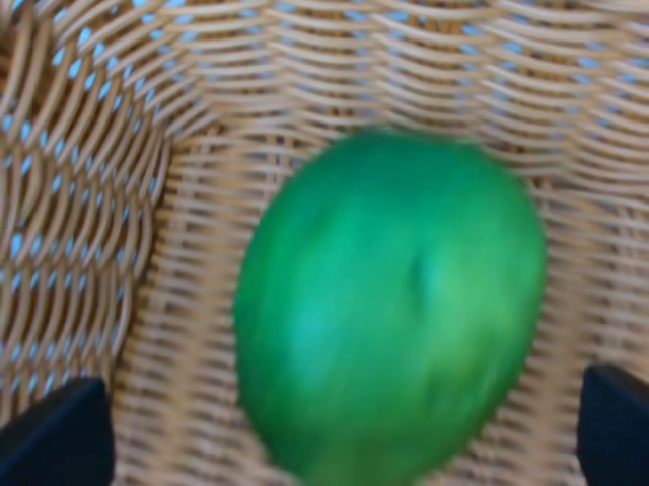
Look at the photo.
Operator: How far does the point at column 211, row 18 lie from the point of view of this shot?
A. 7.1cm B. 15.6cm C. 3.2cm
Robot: B.
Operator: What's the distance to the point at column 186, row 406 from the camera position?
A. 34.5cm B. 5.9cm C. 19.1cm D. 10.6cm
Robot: C.
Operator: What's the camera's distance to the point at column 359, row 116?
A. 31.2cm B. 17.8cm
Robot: B.
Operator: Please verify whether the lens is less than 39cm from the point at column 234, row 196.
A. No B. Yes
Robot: B.
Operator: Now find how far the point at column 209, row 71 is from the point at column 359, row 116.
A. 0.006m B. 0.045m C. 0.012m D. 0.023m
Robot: B.
